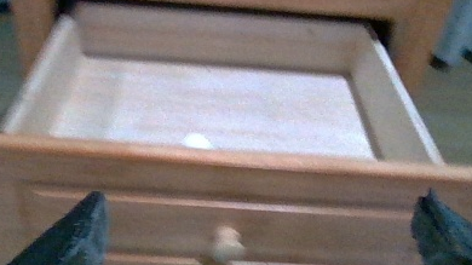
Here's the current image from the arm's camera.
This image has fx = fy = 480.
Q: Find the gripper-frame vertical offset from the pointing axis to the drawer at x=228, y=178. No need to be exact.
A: Down 11 cm.
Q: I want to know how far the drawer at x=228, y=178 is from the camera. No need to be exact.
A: Approximately 29 cm.
